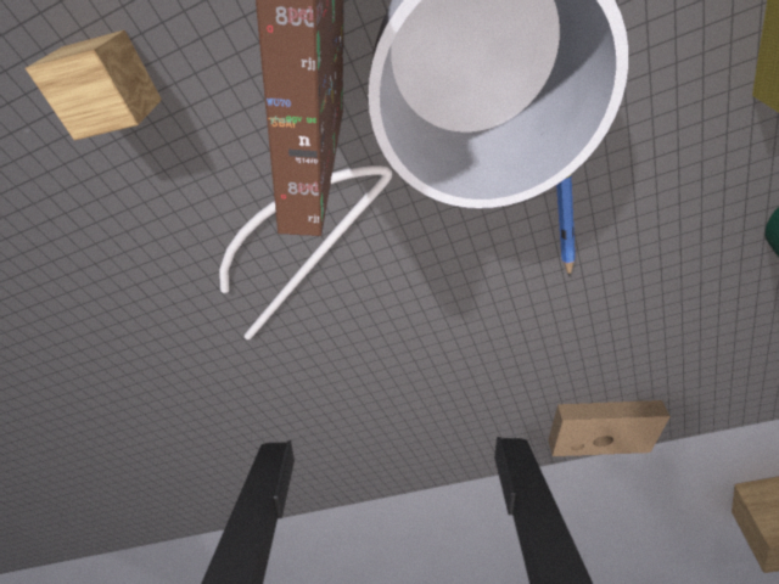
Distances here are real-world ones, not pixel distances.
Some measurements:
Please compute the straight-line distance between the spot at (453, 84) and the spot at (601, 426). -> 34 cm
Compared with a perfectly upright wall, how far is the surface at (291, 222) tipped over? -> 90 degrees
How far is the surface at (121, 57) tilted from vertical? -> 0 degrees
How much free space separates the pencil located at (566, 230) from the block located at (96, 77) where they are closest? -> 23 cm
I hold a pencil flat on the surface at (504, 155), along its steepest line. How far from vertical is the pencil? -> 5 degrees
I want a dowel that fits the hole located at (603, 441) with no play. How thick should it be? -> 2 cm
